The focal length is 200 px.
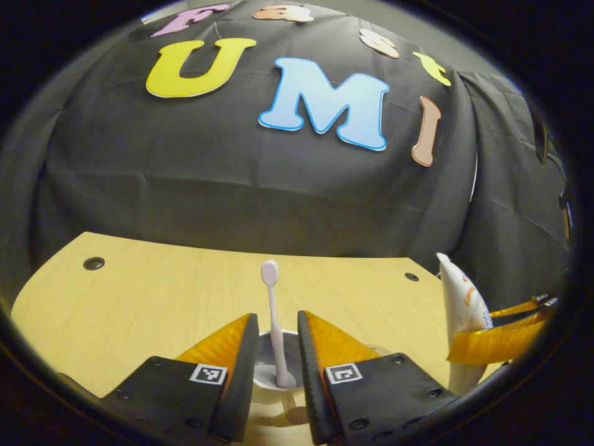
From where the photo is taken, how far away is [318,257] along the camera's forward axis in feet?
2.01

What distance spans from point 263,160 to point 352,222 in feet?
1.11

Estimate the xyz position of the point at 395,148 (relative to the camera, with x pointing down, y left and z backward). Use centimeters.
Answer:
(-26.5, -31.5, -53.0)

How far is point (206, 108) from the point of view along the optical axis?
15.01 inches

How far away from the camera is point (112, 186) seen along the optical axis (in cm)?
36.7

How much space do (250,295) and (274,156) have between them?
1.237 ft

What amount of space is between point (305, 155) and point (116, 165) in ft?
1.76

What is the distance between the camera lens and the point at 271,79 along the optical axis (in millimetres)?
392

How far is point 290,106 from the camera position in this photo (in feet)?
1.42

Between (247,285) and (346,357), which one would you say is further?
(247,285)

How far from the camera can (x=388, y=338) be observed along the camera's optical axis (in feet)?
0.92

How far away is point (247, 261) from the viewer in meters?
0.50

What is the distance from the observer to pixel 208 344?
80 millimetres

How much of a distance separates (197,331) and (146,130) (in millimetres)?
541

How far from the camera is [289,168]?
19.61 inches

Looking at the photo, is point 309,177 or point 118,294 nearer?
point 118,294

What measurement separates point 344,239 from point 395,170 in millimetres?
305

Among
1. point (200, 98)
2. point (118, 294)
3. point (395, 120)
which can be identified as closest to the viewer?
point (118, 294)

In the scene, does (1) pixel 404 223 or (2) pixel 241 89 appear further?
(1) pixel 404 223

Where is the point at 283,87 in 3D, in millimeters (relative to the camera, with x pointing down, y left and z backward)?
(-407, 23, -408)

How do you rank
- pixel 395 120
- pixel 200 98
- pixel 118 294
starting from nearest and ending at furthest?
pixel 118 294, pixel 200 98, pixel 395 120

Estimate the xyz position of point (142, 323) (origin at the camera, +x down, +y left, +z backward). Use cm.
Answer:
(18.2, 24.0, -20.2)

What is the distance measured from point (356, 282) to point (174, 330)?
1.431 ft
